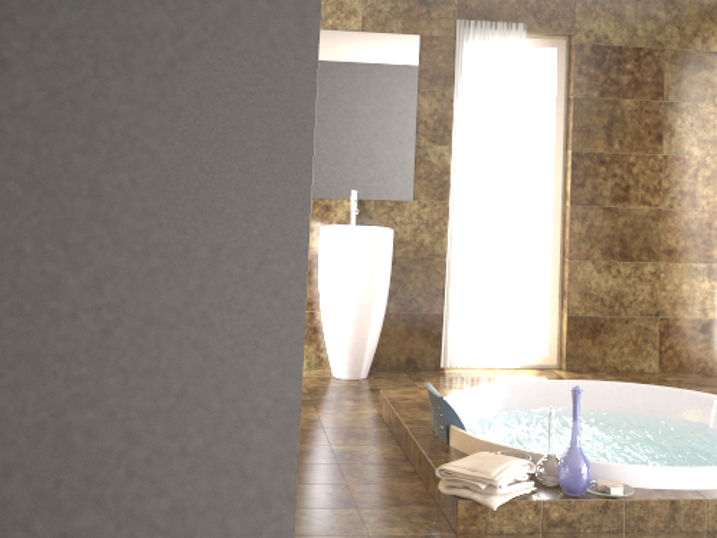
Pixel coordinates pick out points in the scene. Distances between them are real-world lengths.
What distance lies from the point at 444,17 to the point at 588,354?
239 cm

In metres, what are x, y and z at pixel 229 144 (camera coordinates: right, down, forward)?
(-0.43, -0.41, 4.13)

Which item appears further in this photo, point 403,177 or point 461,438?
point 403,177

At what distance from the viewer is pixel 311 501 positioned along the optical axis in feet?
17.6

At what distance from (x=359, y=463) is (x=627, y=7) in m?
3.83

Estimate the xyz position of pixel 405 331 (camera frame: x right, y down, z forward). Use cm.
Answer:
(30, 38, 820)

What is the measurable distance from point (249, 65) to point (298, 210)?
0.51 meters

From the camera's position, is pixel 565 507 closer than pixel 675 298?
Yes

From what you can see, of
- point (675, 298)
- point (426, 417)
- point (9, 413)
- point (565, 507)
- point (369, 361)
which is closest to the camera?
point (9, 413)

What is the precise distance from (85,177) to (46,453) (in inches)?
34.1

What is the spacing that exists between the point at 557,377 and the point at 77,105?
4.81 meters

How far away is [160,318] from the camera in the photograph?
4.16 metres

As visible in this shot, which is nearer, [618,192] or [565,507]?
[565,507]

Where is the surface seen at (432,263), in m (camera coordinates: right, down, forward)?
(0.48, -0.04, 8.17)

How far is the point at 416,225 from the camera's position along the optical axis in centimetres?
813

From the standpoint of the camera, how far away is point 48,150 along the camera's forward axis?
160 inches

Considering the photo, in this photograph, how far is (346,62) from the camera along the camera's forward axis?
794 cm

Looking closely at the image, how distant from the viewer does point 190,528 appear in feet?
14.0

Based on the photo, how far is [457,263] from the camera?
8.16 metres

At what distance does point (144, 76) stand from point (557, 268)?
15.8ft

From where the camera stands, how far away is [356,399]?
7.32 m

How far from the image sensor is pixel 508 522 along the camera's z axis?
5.04 m

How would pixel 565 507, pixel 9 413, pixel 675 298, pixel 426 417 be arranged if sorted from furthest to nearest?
pixel 675 298
pixel 426 417
pixel 565 507
pixel 9 413
